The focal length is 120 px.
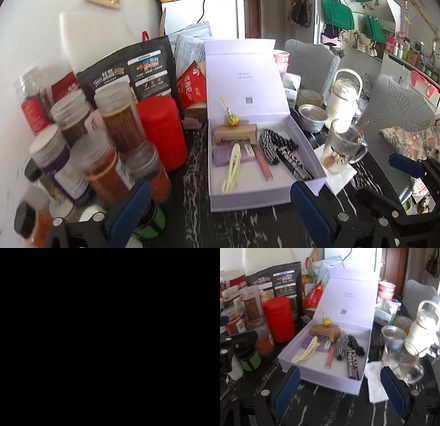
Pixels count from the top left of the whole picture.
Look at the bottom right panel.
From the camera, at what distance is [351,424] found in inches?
8.31

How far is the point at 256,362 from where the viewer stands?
32.5cm

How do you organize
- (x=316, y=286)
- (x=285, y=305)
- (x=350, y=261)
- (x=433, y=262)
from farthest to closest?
1. (x=433, y=262)
2. (x=350, y=261)
3. (x=316, y=286)
4. (x=285, y=305)

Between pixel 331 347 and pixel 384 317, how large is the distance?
27.7 centimetres

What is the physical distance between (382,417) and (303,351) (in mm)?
303

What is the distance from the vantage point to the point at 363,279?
469 mm

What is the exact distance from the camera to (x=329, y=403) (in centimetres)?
25.8

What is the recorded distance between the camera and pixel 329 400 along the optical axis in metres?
0.26

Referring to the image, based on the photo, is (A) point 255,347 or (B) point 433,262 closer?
(A) point 255,347

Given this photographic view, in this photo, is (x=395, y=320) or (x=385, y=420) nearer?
(x=385, y=420)

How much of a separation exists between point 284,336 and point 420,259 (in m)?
3.31

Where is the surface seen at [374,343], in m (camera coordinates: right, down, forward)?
(0.160, 0.025, 0.425)

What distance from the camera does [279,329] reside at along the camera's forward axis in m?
0.40

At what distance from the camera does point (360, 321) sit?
0.41 meters

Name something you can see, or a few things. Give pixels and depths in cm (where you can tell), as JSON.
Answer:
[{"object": "white napkin", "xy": [374, 386], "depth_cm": 28.3}, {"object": "glass mug", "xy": [401, 365]}]

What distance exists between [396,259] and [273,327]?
3.96 meters

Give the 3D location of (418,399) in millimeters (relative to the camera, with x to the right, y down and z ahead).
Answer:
(58, 44, 59)

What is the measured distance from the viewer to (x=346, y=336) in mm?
409
